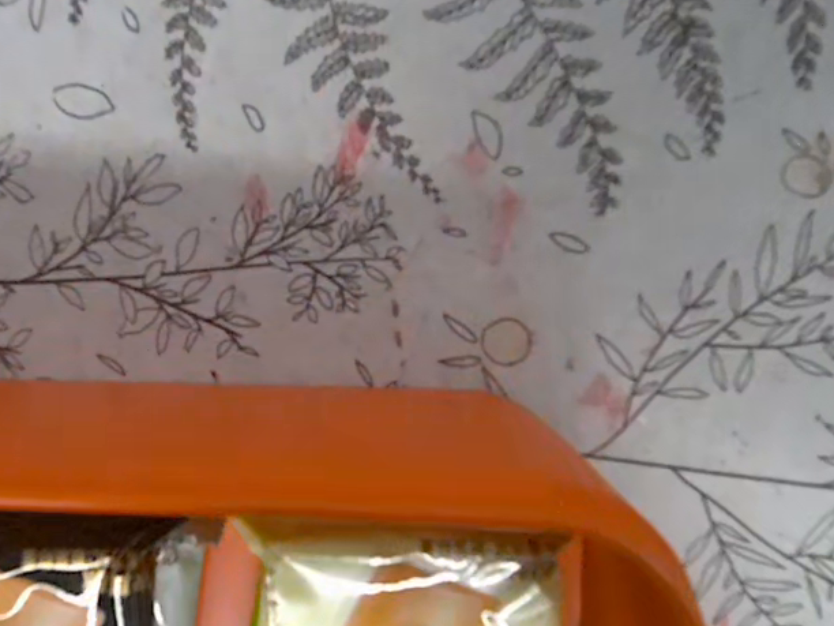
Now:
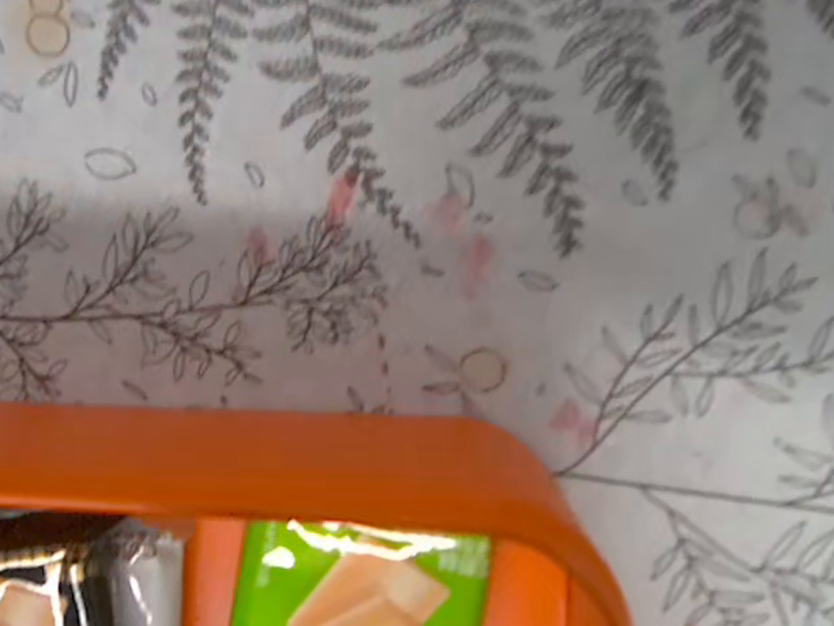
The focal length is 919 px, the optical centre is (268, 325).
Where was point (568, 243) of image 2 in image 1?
[604, 201]
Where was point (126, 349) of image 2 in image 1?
[100, 317]
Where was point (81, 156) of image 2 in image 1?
[49, 90]
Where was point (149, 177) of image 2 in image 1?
[129, 118]
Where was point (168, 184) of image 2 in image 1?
[152, 126]
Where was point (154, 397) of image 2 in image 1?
[134, 372]
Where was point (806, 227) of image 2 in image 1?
out of view
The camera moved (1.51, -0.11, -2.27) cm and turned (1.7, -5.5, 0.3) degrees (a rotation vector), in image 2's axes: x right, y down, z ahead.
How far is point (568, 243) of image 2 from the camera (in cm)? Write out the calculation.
Same point in image 1: (604, 201)
Lens distortion: small
Corrected for the turn = (604, 201) rotated by (-1.7, 5.5, -0.3) degrees = (706, 222)
Disparity in x = 706 − 568 = 138 px
Pixels from centre = 706 − 268 = 438 px
Depth = (focal length × move right − pixels from centre × move ahead) ÷ disparity = (919 × 1.51 − 438 × (-2.27)) ÷ 138 = (1387.69 − (-994.26)) ÷ 138 = 2381.95 ÷ 138 = 17.3 cm
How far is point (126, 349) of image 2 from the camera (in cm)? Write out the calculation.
Same point in image 1: (100, 317)
Lens distortion: small
Corrected for the turn = (100, 317) rotated by (-1.7, 5.5, -0.3) degrees = (190, 345)
Disparity in x = 190 − 126 = 64 px
Pixels from centre = 190 − 268 = -78 px
Depth = (focal length × move right − pixels from centre × move ahead) ÷ disparity = (919 × 1.51 − (-78) × (-2.27)) ÷ 64 = (1387.69 − 177.06) ÷ 64 = 1210.63 ÷ 64 = 18.9 cm
